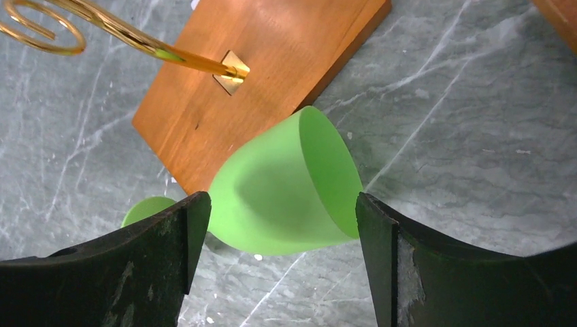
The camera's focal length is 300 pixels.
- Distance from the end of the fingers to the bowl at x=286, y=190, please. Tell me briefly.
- 7 millimetres, roughly.
